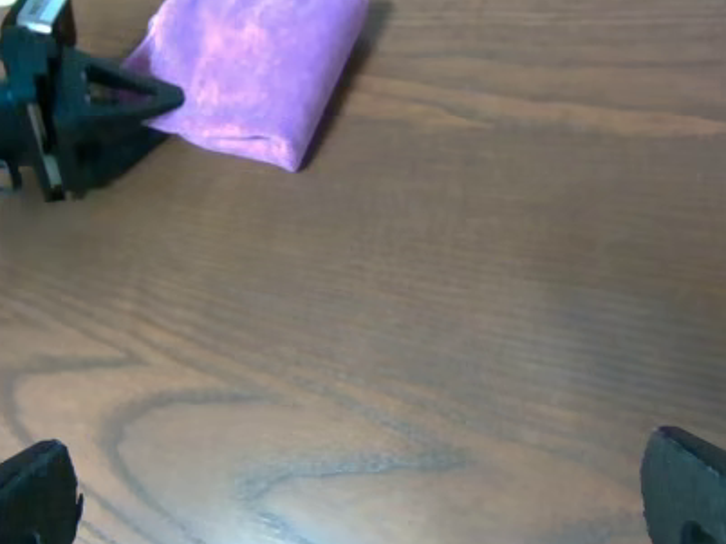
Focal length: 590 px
Input: Report fingertip-to-cloth near [248, 42] range.
Output: 35.5 cm
